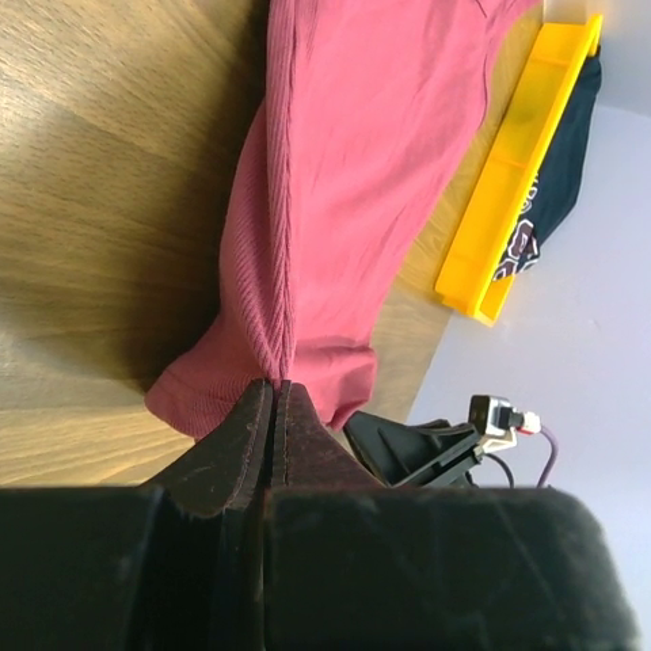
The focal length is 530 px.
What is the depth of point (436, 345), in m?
0.832
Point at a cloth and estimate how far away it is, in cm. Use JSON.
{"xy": [554, 193], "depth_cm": 74.5}
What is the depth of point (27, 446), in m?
0.202
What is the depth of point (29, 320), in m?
0.181
